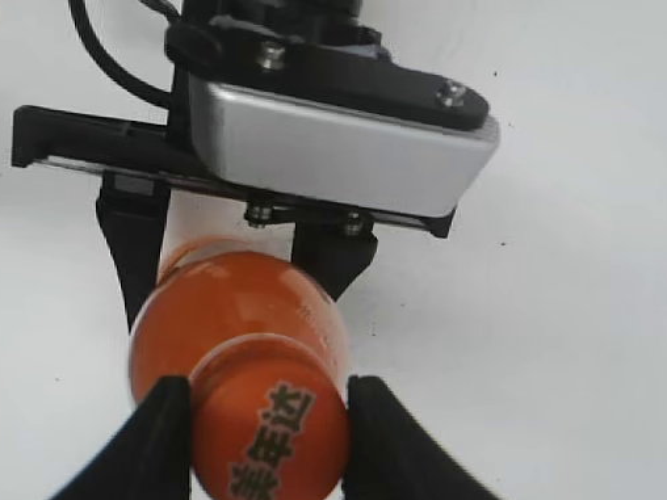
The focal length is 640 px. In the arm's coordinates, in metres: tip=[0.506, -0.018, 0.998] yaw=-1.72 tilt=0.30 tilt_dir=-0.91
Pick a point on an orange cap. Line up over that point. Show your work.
Orange cap: pixel (271, 445)
Where the gripper would land: (271, 426)
Error right in the picture ≈ -0.002 m
Error up in the picture ≈ 0.002 m
Picture right, in the arm's axes = (cos(yaw), sin(yaw)) = (cos(-1.72), sin(-1.72)) = (-0.149, -0.989)
Picture up, in the arm's axes = (-sin(yaw), cos(yaw)) = (0.989, -0.149)
Move = error right × picture right + error up × picture up = -0.002 × (-0.149, -0.989) + 0.002 × (0.989, -0.149) = (0.002, 0.002) m
New position = tip + move = (0.506, -0.018) + (0.002, 0.002) = (0.508, -0.016) m
Length of the move = √(0.002² + 0.002²) = 0.003 m
Already lined up (within 0.02 m)? 0.003 < 0.02, so yes
